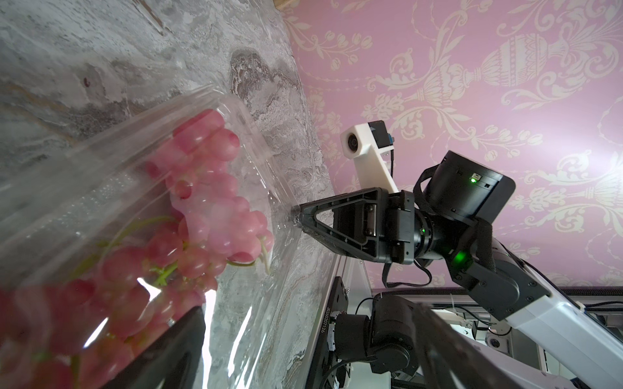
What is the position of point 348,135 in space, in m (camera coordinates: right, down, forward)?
(0.045, -0.060, 0.249)

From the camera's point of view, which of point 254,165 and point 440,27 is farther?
point 440,27

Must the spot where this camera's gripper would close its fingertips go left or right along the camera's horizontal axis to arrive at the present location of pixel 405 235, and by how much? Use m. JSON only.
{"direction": "right", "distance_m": 0.088}

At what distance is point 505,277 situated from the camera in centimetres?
21.6

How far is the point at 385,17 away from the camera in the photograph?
0.442 meters

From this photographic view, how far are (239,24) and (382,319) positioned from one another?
444 millimetres

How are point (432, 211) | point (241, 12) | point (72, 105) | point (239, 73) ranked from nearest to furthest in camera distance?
point (72, 105) < point (432, 211) < point (239, 73) < point (241, 12)

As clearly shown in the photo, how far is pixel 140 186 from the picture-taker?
15.2 centimetres

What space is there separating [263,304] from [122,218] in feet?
0.535

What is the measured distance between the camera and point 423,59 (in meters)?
0.450

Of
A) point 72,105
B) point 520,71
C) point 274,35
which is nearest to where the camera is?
point 72,105

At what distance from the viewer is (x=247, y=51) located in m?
0.297

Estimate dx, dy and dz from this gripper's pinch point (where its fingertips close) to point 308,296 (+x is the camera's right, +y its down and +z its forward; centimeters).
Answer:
(-0.1, 10.3, 24.5)

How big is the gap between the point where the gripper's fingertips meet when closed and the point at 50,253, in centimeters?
13.2

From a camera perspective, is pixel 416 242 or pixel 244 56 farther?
pixel 244 56

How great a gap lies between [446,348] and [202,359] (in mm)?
179

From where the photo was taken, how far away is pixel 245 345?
0.695 ft

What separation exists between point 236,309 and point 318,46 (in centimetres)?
51.3

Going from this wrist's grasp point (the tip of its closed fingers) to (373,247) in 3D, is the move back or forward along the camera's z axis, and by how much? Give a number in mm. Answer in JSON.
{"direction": "forward", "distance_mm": 108}

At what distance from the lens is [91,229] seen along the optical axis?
125 millimetres

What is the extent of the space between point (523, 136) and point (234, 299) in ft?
1.976

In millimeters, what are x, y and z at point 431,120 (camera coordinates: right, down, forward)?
(273, -148, 489)

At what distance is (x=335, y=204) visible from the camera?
211 mm

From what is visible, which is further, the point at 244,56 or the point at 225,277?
the point at 244,56

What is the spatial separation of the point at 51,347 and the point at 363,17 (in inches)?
22.75

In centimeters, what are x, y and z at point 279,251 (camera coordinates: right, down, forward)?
(-3.9, 7.4, 29.0)

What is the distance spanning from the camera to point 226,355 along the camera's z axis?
192mm
